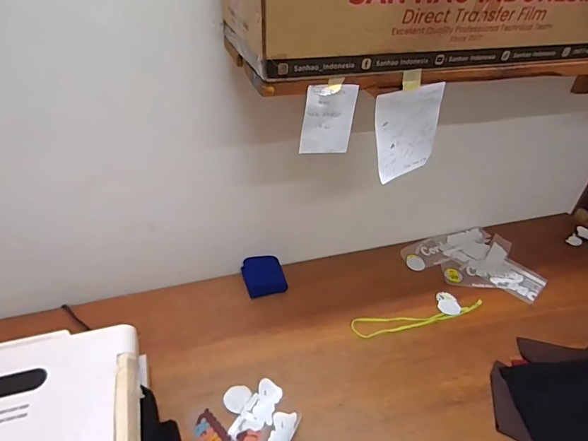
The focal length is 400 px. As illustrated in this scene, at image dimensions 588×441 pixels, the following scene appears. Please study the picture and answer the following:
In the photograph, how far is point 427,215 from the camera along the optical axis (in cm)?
133.3

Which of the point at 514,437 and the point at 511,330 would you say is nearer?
the point at 514,437

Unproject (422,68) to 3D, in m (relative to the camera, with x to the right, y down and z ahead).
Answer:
(0.189, -0.224, 0.591)

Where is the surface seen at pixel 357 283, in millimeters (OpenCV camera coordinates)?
(183, 181, 1157)

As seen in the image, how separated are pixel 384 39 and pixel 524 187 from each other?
107.1 centimetres

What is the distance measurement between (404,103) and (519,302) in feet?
2.67

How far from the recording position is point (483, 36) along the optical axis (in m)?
0.59

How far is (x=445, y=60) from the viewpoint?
1.955ft

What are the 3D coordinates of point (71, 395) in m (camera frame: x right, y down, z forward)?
(-0.384, 0.302, 0.691)

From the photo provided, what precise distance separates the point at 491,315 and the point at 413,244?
320 mm

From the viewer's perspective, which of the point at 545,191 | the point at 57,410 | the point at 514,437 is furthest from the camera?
the point at 545,191

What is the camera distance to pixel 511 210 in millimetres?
1405

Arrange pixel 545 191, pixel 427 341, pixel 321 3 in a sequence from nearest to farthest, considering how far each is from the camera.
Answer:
pixel 321 3
pixel 427 341
pixel 545 191

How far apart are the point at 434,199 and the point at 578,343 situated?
553 mm

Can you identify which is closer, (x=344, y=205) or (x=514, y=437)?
(x=514, y=437)

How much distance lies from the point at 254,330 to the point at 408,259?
0.53 metres

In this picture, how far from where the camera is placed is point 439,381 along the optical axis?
932 millimetres

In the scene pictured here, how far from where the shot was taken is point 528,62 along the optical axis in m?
0.64

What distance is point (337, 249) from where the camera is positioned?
1229 millimetres

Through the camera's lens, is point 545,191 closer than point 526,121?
No

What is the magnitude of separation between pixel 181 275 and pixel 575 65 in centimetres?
100.2

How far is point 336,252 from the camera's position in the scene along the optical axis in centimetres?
123.1

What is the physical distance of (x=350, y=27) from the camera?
1.714 feet
